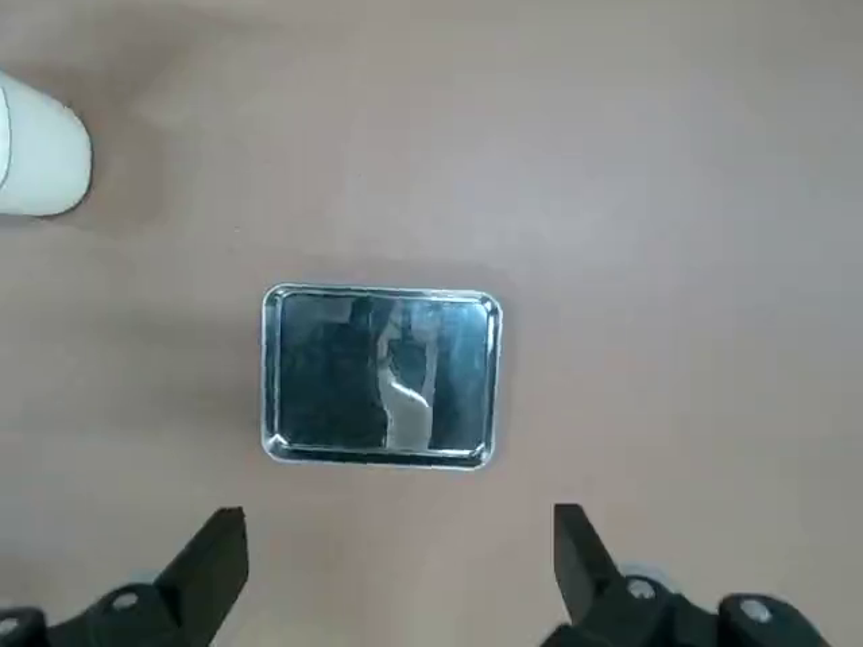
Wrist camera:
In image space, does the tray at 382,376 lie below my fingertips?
No.
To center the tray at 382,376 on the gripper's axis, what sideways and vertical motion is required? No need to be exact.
Left by 0.05 metres / down by 0.05 metres.
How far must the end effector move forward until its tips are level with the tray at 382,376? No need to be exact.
~0.43 metres.
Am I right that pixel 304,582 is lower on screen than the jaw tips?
Yes.
